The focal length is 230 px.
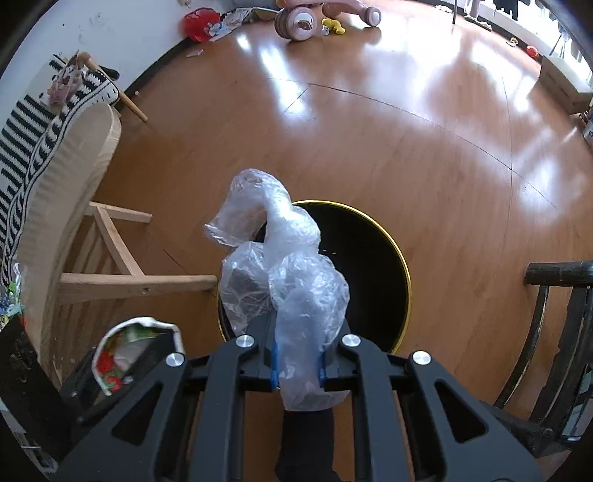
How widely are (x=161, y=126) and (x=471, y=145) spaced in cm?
131.7

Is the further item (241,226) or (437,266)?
(437,266)

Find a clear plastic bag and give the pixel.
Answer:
(285, 289)

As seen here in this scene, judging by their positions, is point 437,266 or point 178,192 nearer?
point 437,266

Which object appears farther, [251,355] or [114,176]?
[114,176]

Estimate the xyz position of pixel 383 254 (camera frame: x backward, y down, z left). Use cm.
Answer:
(-26.8, 1.4, -10.6)

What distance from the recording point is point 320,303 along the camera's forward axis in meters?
0.085

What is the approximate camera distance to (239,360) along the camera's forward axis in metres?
0.065

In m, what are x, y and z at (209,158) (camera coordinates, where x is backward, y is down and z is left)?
(-0.708, -0.293, 0.306)

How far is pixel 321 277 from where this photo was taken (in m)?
0.093

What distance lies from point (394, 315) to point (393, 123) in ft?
2.021

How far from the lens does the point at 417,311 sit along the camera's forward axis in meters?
0.449

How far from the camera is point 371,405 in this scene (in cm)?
4.6

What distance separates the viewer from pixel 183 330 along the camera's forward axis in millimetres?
546

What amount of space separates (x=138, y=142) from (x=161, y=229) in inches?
26.09

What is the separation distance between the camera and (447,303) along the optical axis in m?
0.436

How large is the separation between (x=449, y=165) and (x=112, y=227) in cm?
94.2

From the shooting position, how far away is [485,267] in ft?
1.419
